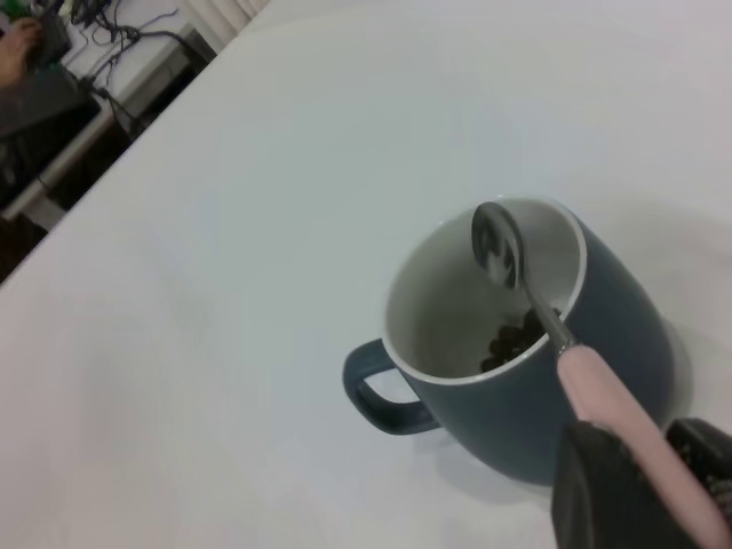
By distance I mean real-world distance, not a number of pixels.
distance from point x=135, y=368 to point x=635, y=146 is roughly 0.36 meters
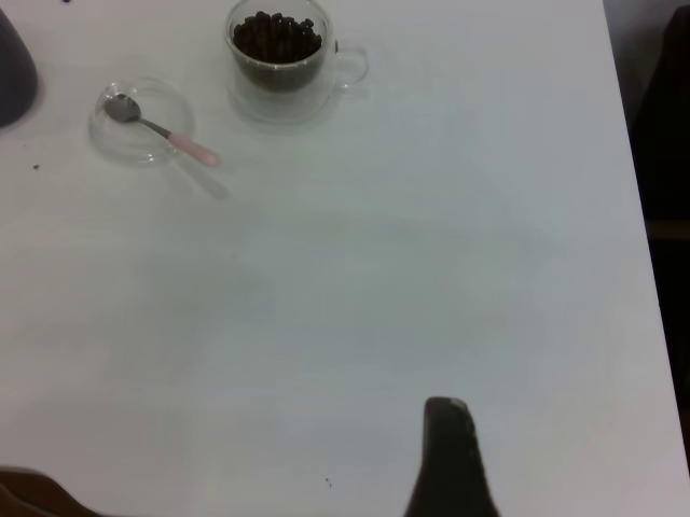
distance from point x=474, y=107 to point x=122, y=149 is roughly 0.31 meters
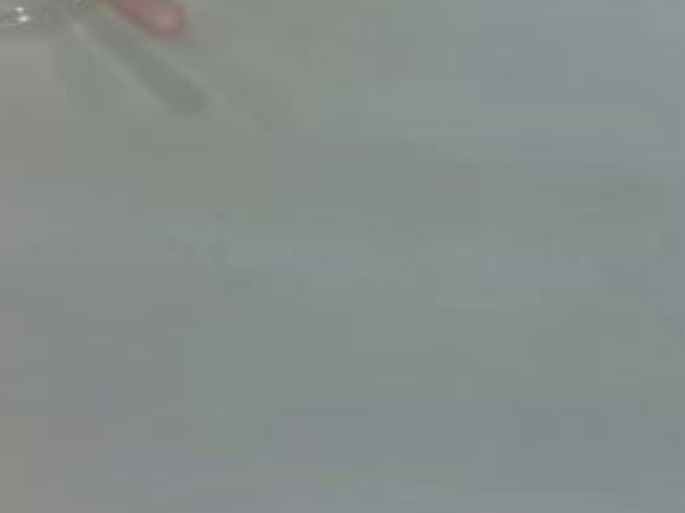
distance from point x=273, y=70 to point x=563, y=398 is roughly 0.16 meters
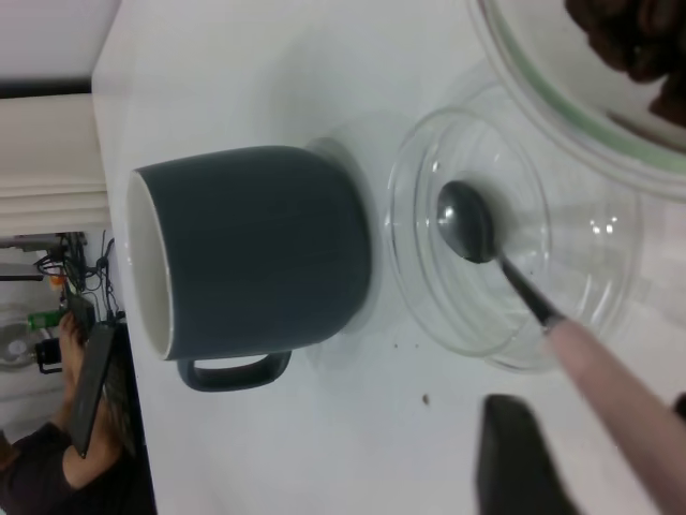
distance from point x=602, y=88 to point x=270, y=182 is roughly 0.13 meters
